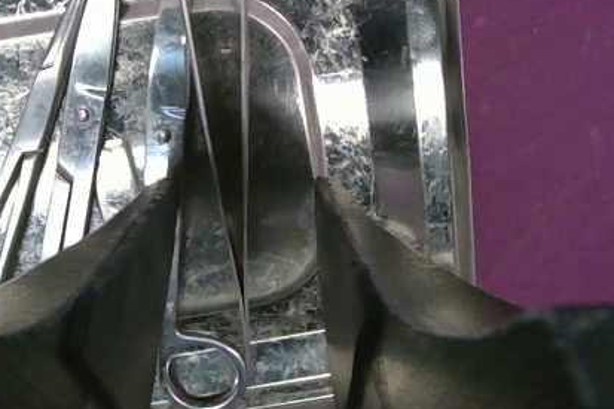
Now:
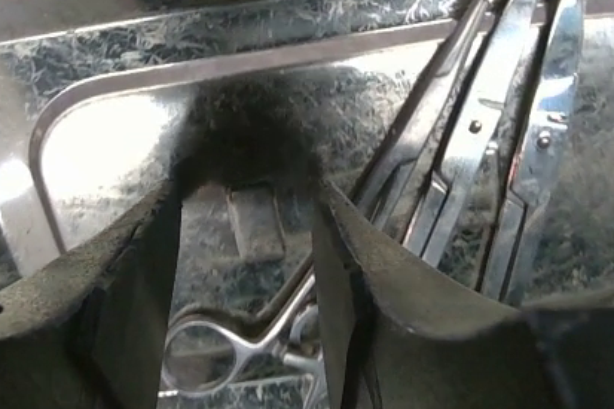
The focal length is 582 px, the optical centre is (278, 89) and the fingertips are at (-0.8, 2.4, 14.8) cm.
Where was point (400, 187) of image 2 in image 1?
[28, 177]
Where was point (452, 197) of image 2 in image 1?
[77, 185]
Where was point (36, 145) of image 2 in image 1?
out of view
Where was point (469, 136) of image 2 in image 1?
[82, 125]
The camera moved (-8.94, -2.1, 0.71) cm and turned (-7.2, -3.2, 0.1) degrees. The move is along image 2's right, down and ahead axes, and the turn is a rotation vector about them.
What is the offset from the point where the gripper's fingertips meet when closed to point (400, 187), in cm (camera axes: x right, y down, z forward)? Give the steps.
In image 1: (28, 177)
Lens distortion: small
Without the rotation = (28, 177) rotated by (7.2, 3.2, -0.1) degrees = (68, 102)
Disparity in x = 68 - 400 = -332 px
Pixels from centre = 68 - 278 = -210 px
Depth = (focal length * move right - pixels from centre * move ahead) / disparity = (582 * (-8.94) - (-210) * 0.71) / (-332) = (-5203.08 - (-149.1)) / (-332) = -5053.98 / (-332) = 15.2 cm
Right of the camera = (x - centre x) * depth / focal length = (400 - 278) * 15.2 / 582 = 3.2 cm
Down from the camera = (y - centre y) * depth / focal length = (187 - 89) * 15.2 / 582 = 2.6 cm
From the fingertips = (right, down, depth) - fingertips = (3.2, 2.6, 15.2) - (-0.8, 2.4, 14.8) = (4.0, 0.2, 0.4) cm
Would the fingertips close on that exact spot? maybe
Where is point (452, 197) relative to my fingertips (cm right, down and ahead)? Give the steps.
In image 1: (77, 185)
Lens distortion: small
Without the rotation = (77, 185) rotated by (7.2, 3.2, -0.1) degrees = (115, 110)
Disparity in x = 115 - 452 = -337 px
Pixels from centre = 115 - 278 = -163 px
Depth = (focal length * move right - pixels from centre * move ahead) / disparity = (582 * (-8.94) - (-163) * 0.71) / (-337) = (-5203.08 - (-115.73)) / (-337) = -5087.35 / (-337) = 15.1 cm
Right of the camera = (x - centre x) * depth / focal length = (452 - 278) * 15.1 / 582 = 4.5 cm
Down from the camera = (y - centre y) * depth / focal length = (197 - 89) * 15.1 / 582 = 2.8 cm
From the fingertips = (right, down, depth) - fingertips = (4.5, 2.8, 15.1) - (-0.8, 2.4, 14.8) = (5.3, 0.4, 0.3) cm
Would the fingertips close on that exact spot? no
